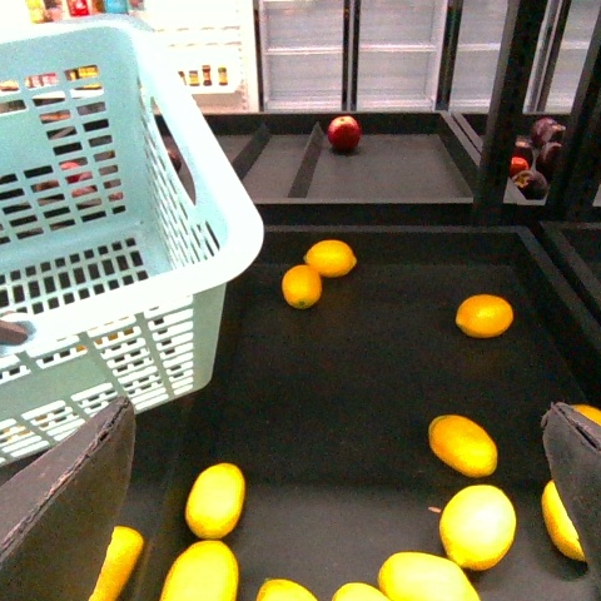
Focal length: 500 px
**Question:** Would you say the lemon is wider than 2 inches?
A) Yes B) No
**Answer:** A

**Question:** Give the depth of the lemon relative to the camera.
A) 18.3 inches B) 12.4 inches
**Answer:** A

